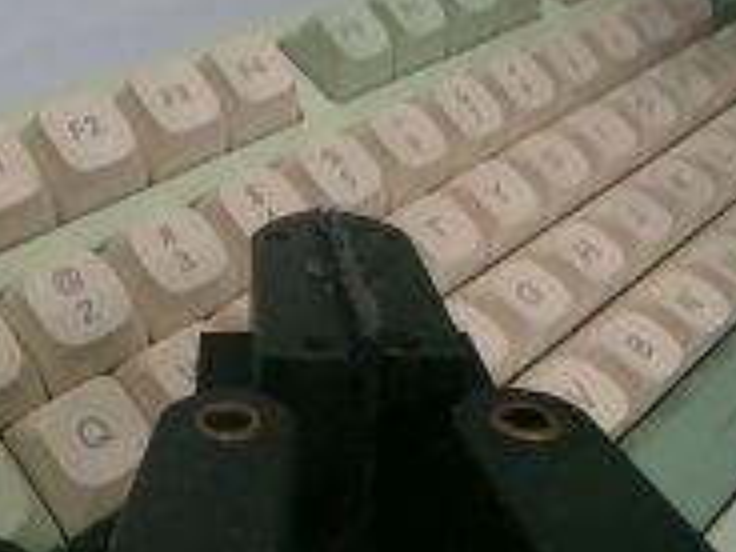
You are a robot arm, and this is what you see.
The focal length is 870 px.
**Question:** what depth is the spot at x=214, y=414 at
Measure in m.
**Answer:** 0.075 metres from the camera.

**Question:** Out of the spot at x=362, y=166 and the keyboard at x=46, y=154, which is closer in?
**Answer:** The keyboard at x=46, y=154, I think.

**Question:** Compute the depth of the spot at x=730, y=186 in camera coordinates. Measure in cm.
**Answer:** 20.4 centimetres or so.

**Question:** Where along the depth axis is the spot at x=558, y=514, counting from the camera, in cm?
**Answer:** 6.5 centimetres from the camera.

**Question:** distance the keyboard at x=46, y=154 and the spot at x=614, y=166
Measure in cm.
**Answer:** Roughly 11.9 centimetres in a straight line.

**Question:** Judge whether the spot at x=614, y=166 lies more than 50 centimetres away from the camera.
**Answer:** Nope.

